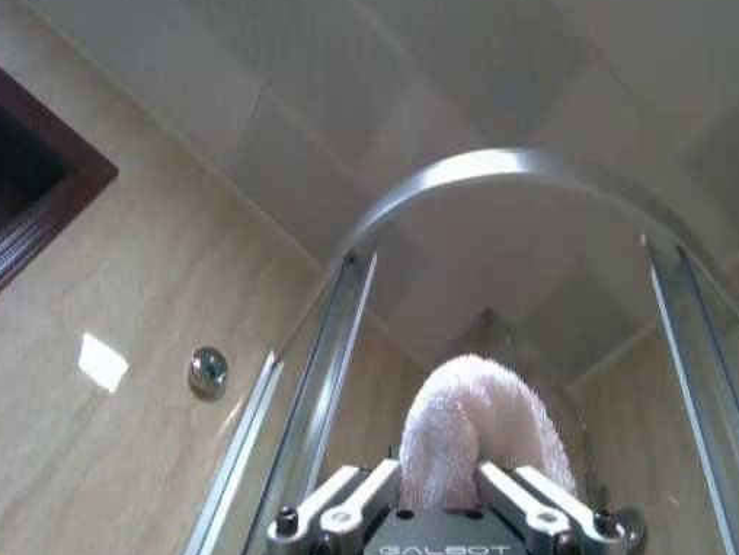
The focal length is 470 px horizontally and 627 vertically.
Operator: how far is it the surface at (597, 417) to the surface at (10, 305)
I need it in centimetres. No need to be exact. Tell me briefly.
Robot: About 147 cm apart.
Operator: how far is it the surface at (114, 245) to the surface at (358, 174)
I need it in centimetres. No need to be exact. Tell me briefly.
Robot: About 62 cm apart.
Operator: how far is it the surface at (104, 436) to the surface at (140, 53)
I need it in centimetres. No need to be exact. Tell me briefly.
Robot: About 80 cm apart.
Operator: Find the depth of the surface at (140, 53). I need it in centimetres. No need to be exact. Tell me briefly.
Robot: Estimated at 135 cm.
